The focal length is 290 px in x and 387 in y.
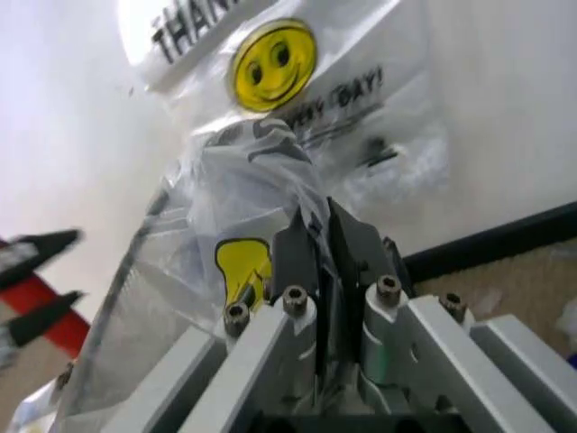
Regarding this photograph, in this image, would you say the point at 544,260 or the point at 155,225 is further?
the point at 544,260

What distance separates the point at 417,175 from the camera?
35.1 centimetres

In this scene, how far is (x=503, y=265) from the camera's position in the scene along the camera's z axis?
469 mm

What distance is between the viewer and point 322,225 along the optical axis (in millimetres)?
122

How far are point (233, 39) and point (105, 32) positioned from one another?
222 millimetres

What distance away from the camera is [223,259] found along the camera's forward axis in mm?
158

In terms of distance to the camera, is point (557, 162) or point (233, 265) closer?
point (233, 265)

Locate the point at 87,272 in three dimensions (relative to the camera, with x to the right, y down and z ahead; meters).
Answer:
(-0.482, 0.099, 0.705)

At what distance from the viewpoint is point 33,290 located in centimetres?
76.4

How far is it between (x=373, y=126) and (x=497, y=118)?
18.0 centimetres

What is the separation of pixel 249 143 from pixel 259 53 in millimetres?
201

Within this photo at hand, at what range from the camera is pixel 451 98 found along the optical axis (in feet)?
1.230

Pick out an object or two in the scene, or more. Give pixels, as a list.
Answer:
- draped clear bag [225, 207]

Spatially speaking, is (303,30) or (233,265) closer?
(233,265)

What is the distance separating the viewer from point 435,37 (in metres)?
0.344

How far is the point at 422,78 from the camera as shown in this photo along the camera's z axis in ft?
1.015

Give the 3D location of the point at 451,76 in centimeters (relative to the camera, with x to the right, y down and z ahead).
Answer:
(20.6, -13.3, 36.2)

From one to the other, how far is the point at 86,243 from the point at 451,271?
0.750 metres
